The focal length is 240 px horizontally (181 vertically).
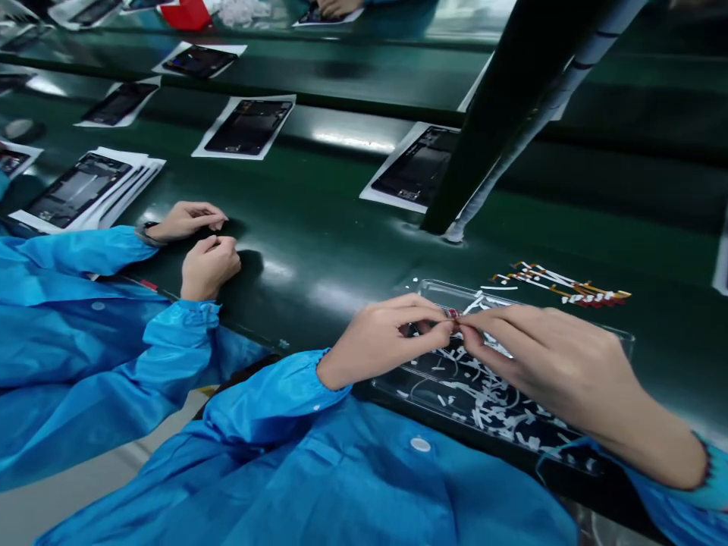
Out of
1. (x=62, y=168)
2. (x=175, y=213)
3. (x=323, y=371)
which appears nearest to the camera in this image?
(x=323, y=371)

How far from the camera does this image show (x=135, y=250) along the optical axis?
1.355 ft

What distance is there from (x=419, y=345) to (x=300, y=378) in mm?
123

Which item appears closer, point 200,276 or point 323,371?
point 323,371

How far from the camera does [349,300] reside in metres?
0.39

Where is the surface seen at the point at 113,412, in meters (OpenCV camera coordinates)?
(-0.318, 0.235, 0.264)

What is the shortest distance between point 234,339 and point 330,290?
34.8 cm

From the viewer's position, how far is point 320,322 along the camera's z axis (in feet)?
1.23

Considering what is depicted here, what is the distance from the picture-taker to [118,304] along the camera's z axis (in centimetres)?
42.1

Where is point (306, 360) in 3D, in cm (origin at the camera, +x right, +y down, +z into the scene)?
(-6.4, 12.6, 25.0)

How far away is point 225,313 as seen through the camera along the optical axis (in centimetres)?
41.7

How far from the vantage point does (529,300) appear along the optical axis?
384 millimetres

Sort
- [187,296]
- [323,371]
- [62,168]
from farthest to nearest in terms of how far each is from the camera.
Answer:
[62,168] → [187,296] → [323,371]

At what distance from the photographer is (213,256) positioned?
358mm

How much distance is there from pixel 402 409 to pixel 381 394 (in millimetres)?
35

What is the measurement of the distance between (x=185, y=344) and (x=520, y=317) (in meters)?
0.44

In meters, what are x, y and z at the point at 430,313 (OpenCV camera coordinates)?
(0.061, 0.051, 0.231)

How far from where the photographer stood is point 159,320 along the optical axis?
32.3 cm

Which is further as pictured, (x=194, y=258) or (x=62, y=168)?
(x=62, y=168)

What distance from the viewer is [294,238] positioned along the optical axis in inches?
17.75

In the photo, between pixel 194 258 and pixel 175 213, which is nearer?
pixel 194 258

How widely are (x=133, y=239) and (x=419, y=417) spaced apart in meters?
0.63

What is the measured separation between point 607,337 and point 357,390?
0.29 meters
